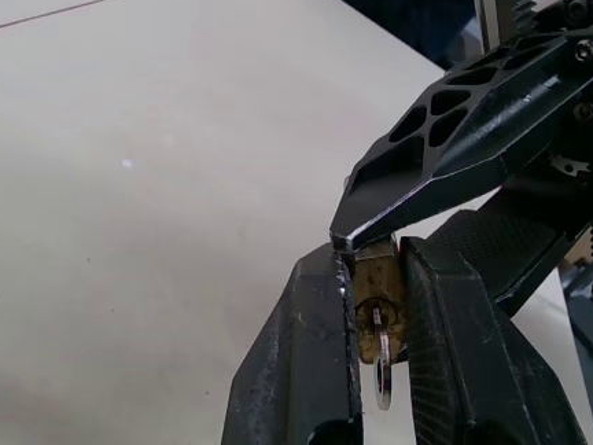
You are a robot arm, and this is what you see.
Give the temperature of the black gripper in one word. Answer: Unknown
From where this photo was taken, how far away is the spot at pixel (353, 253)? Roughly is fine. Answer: Around 9 cm
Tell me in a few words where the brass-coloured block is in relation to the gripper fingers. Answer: Held between the black fingers
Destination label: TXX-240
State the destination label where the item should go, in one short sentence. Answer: The item should go to TXX-240.
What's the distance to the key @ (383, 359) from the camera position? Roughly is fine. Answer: Around 9 cm
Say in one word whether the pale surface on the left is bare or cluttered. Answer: Bare
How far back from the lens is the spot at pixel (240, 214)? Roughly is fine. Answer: Around 25 cm
